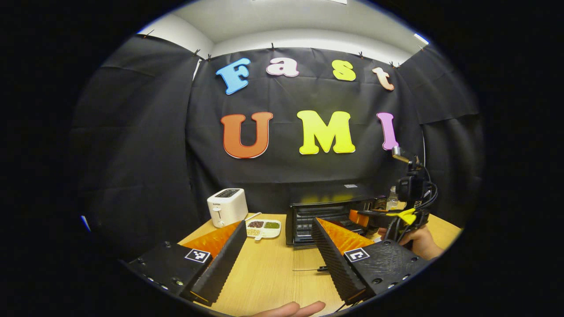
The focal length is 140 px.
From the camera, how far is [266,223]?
550 millimetres

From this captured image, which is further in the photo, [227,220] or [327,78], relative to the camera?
[327,78]

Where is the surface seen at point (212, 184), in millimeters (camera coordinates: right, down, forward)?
(-405, 164, 761)

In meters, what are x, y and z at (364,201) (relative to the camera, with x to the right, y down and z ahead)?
(0.251, 0.140, 0.348)

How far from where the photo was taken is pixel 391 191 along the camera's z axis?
16.58 inches

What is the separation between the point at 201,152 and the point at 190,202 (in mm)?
344

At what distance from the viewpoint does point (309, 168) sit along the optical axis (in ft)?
2.440

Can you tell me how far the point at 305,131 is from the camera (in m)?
0.753

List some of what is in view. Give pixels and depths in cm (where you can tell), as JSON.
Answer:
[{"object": "toaster", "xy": [226, 207], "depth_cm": 47.0}, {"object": "oven", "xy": [328, 211]}]

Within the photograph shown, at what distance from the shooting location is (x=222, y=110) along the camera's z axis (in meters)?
0.757

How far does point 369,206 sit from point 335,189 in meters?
0.168

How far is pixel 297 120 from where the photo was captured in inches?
29.73

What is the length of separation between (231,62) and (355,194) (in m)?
1.171

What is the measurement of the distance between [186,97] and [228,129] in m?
0.382

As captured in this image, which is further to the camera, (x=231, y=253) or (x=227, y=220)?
(x=227, y=220)

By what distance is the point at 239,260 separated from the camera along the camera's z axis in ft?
1.031

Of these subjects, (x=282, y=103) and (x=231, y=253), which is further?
(x=282, y=103)

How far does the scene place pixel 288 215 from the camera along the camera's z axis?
1.232 feet
